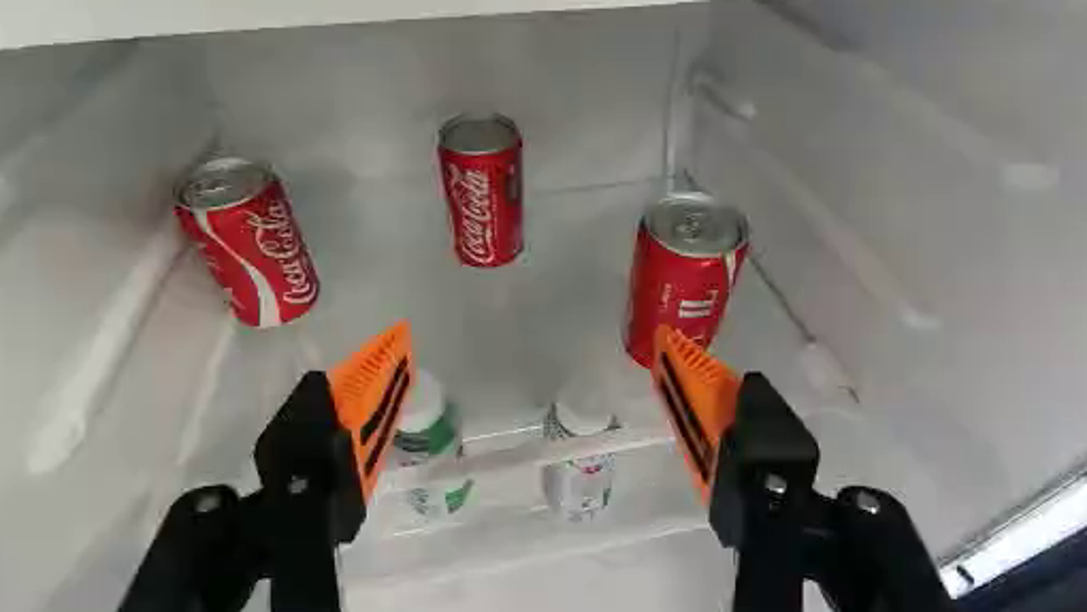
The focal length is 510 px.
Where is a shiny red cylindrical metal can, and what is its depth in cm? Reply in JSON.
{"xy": [482, 188], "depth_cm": 34.2}
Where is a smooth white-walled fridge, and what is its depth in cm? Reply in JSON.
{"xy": [941, 103], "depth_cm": 22.6}
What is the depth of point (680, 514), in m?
0.427
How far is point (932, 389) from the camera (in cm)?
25.4
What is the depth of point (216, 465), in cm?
29.9
